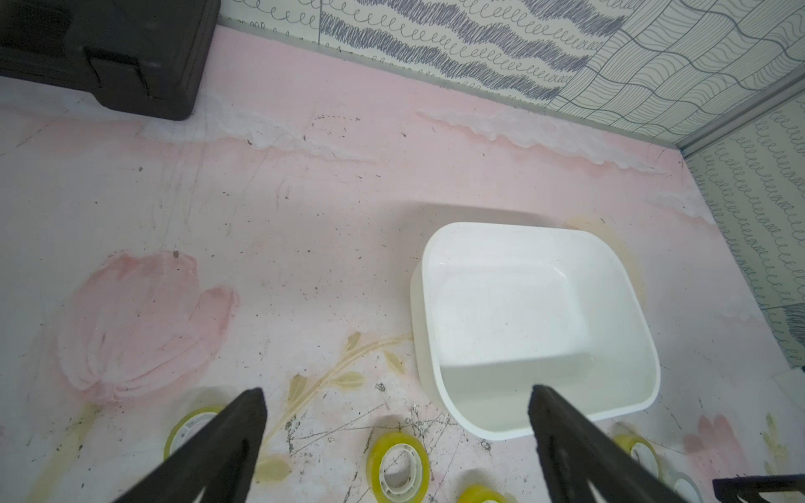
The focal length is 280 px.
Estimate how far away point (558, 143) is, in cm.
47.5
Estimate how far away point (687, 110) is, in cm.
55.9
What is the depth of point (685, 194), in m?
0.543
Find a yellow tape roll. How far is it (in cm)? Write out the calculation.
Location: (395, 444)
Edges: (367, 467), (429, 467)
Apparent size = 429 - 367 = 62 px
True size ~ 5.0 cm
Depth = focal length * true size / apparent size = 280 * 5.0 / 62 = 22.6 cm
